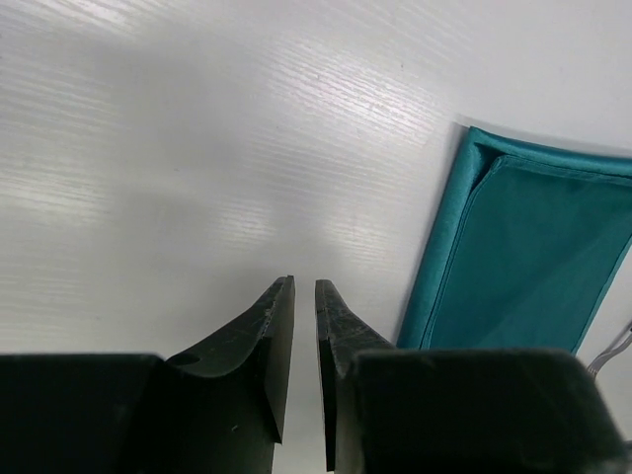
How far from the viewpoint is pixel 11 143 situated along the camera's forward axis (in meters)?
0.161

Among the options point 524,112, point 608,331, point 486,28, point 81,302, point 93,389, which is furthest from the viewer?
point 608,331

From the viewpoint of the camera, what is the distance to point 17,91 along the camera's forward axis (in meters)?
0.155

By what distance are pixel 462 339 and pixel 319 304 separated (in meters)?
0.258

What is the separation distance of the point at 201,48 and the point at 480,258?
237mm

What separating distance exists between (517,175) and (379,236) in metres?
0.114

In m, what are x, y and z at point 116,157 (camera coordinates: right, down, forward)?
(-0.094, -0.039, 0.178)

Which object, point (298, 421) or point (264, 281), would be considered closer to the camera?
point (264, 281)

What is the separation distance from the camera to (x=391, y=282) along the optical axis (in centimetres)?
27.6

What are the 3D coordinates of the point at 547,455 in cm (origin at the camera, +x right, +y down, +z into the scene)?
(1.7, 1.6, 2.9)

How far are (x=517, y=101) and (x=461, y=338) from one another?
0.190 meters

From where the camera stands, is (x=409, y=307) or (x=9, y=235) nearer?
(x=9, y=235)

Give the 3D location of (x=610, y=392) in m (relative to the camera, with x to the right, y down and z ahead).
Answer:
(0.379, 0.194, 0.496)

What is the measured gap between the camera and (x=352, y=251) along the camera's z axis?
25.1 centimetres

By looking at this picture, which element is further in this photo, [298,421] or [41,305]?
[298,421]

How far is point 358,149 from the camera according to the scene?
8.76 inches

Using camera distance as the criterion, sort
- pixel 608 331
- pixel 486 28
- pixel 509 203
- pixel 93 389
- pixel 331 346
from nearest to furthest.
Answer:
1. pixel 93 389
2. pixel 331 346
3. pixel 486 28
4. pixel 509 203
5. pixel 608 331

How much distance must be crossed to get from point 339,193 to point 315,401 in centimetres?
16.7

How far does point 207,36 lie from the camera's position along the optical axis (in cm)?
17.1

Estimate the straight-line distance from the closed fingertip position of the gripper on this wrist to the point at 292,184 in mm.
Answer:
83

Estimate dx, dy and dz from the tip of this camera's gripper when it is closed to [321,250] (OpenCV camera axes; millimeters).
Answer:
(7, -11, 92)

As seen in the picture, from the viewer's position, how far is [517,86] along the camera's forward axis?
9.66 inches

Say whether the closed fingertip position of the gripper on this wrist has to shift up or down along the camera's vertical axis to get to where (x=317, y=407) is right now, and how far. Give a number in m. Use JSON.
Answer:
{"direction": "down", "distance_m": 0.113}

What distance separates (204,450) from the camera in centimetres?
5.1

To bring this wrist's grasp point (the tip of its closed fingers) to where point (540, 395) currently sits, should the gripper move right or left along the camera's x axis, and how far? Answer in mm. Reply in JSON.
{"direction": "right", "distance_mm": 24}

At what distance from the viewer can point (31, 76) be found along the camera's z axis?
15.4cm

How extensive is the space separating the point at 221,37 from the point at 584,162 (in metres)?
0.264
